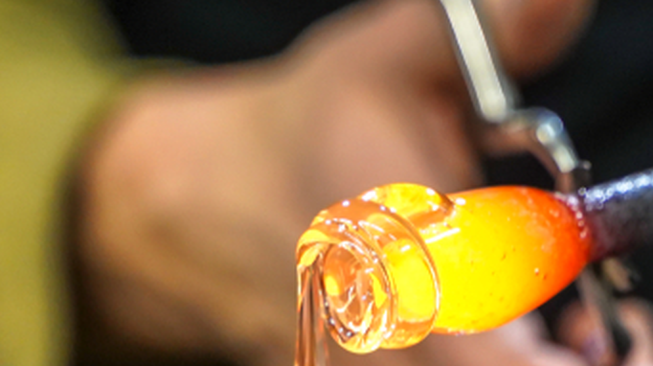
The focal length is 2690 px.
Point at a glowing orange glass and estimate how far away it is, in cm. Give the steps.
Pixel: (439, 261)
Edges: (301, 265), (588, 238)
Apparent span = sqrt((588 - 301)**2 + (265 - 238)**2) = 288 px
Real span ~ 5.2 cm
Distance = focal length * real span / apparent span = 2690 * 5.2 / 288 = 48.6 cm
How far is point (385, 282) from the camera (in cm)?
48.3
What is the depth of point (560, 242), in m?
0.50
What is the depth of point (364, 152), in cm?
67.1
